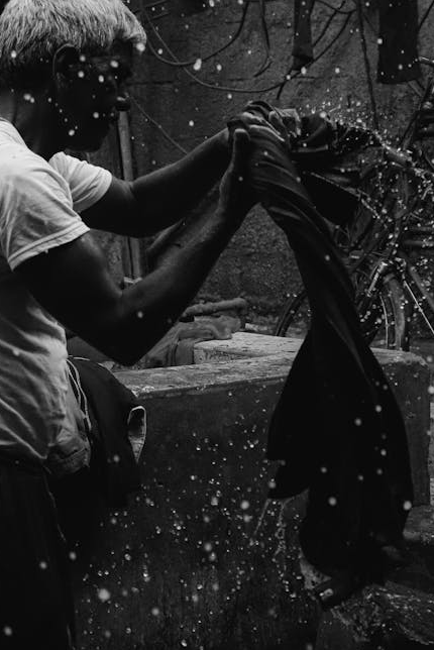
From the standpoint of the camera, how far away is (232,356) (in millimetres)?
5153

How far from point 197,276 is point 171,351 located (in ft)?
11.9

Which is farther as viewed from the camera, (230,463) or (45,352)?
(230,463)

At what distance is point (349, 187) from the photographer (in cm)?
300

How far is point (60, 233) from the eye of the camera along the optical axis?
243 cm

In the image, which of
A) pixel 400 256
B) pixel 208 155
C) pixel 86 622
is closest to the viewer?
pixel 208 155

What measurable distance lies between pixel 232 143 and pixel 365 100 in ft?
21.4

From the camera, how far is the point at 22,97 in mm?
2706

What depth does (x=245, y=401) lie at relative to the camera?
4423 millimetres

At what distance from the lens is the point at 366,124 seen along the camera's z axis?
8.93 m

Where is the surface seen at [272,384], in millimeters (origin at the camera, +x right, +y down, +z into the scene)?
(199, 213, 4511)

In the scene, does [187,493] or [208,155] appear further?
[187,493]

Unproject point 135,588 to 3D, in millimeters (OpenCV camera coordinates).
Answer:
(-270, 876, 4163)

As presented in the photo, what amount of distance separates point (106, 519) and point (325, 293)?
5.10ft

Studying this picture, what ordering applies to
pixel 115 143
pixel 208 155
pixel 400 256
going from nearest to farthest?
pixel 208 155, pixel 400 256, pixel 115 143

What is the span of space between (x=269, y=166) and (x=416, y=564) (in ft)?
5.47

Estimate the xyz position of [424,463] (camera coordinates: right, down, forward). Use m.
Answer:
(0.82, 0.55, 4.94)

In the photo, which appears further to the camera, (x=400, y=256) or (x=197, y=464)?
(x=400, y=256)

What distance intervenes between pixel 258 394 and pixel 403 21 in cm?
386

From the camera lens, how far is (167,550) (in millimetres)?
4239

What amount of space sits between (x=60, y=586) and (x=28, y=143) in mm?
958

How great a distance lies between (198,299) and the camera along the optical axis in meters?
9.89

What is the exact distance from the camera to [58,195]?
2452 millimetres
